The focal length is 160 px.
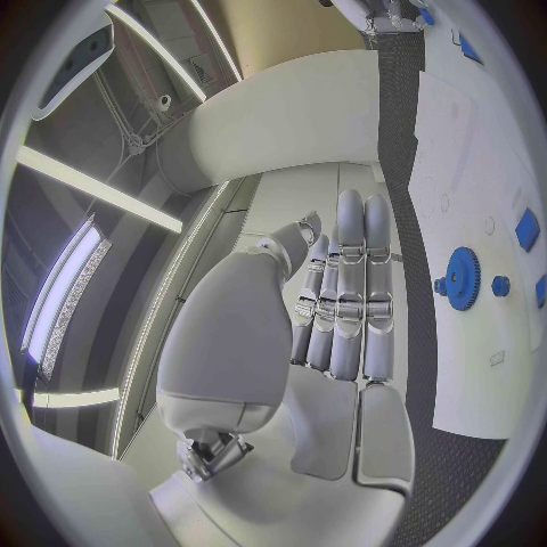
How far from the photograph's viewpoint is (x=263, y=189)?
6.217ft

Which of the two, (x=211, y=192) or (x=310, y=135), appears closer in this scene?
(x=310, y=135)

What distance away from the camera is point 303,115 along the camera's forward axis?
0.91 meters

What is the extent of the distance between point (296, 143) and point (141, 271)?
6.276 feet

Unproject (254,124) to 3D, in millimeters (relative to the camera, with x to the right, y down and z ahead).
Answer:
(-177, -977, 1033)

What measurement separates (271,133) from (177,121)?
1239 mm

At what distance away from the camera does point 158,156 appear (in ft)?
4.44

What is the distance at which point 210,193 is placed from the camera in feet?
5.64

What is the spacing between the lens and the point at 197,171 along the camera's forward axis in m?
1.47

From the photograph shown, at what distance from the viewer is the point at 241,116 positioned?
1.00 m

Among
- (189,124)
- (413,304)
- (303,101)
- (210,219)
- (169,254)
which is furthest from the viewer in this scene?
(210,219)

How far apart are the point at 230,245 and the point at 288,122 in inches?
47.56

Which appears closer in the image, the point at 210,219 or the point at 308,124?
the point at 308,124

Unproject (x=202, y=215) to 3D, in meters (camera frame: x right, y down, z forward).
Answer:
(-0.868, -0.553, 1.649)

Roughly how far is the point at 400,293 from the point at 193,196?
8.271 ft

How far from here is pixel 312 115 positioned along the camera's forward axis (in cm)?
88.9

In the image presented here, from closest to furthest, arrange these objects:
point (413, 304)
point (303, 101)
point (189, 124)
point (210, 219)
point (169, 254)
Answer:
point (413, 304) → point (303, 101) → point (189, 124) → point (169, 254) → point (210, 219)

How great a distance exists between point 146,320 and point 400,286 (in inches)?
93.19

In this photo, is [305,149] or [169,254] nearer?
[305,149]

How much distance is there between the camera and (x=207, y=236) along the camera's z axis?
6.378ft

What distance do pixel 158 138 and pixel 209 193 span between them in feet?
2.94

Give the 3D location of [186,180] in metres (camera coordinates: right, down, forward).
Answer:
(-1.099, -0.921, 1.578)

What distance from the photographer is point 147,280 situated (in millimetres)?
1388
